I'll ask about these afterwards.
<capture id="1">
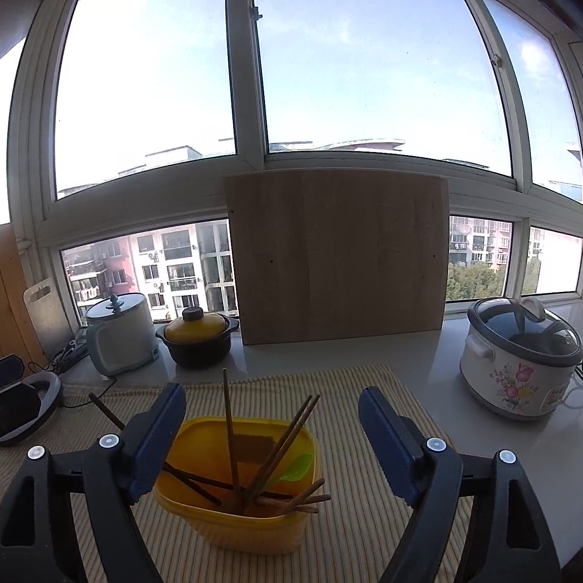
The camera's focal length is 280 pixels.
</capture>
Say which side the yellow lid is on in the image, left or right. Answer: left
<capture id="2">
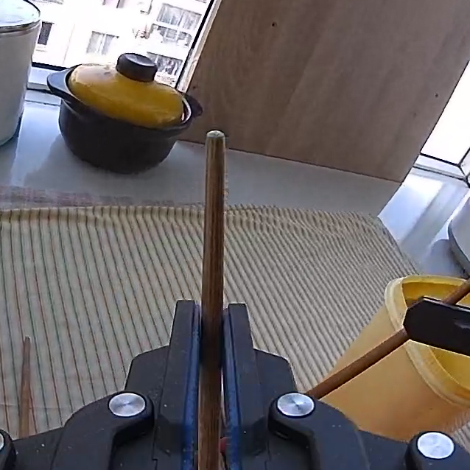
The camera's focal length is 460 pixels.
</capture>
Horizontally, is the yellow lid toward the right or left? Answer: left
